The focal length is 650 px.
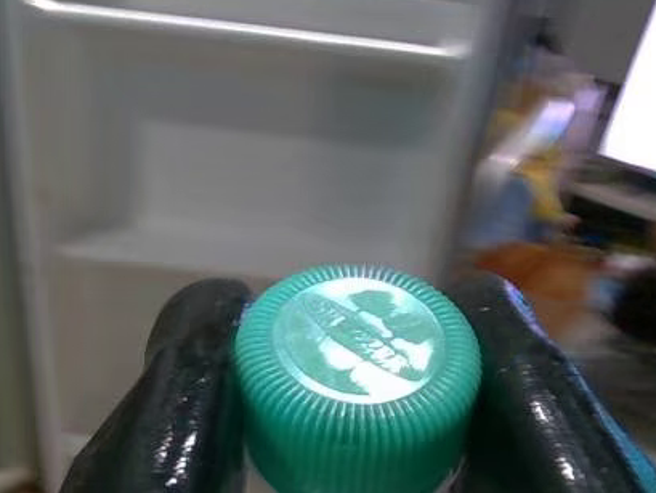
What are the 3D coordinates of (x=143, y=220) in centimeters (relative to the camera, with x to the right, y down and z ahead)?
(-18.2, -2.5, 62.6)

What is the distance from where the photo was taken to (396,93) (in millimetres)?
554

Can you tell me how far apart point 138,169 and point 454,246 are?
0.999 ft

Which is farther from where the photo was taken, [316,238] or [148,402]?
[316,238]

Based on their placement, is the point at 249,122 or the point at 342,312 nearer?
the point at 342,312

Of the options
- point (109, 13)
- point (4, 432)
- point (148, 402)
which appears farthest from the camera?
point (4, 432)

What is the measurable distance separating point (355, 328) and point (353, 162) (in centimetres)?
51.9

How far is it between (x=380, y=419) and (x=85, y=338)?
2.113ft

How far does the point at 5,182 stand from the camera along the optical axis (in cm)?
63.8

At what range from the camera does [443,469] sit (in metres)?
0.077

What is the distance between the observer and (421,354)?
0.078 m

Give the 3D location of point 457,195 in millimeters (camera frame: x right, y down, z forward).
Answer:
(105, -42, 537)

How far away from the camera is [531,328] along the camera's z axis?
0.081 meters

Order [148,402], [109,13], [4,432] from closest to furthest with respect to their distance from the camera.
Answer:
1. [148,402]
2. [109,13]
3. [4,432]

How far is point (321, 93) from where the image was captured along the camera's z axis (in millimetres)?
561

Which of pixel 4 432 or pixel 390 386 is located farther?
pixel 4 432

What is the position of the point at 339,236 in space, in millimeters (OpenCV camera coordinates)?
(10, -9, 621)

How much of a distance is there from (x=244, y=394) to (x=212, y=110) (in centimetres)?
53.0

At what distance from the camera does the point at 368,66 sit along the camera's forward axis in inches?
21.31

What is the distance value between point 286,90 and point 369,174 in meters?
0.107

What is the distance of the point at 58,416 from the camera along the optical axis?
671 mm

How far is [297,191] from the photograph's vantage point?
61.0cm

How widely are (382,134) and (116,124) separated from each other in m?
0.245
